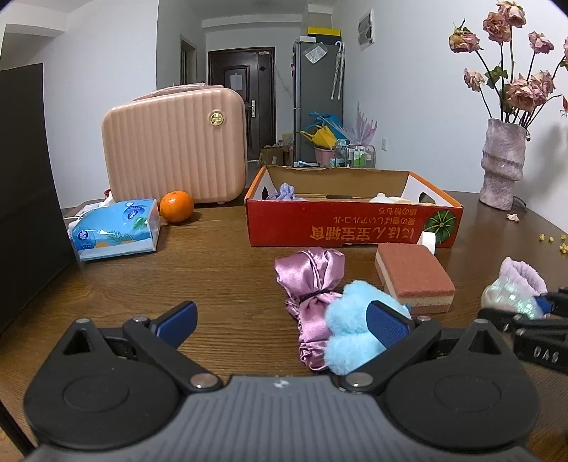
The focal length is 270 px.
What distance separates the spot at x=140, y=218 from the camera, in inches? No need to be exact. Around 14 in.
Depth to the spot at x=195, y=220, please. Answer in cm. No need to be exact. Around 47 cm.
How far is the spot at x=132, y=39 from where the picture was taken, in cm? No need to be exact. Around 182 cm.
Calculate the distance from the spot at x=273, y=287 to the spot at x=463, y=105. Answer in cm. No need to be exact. Around 117 cm.
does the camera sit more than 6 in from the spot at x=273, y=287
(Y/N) Y.
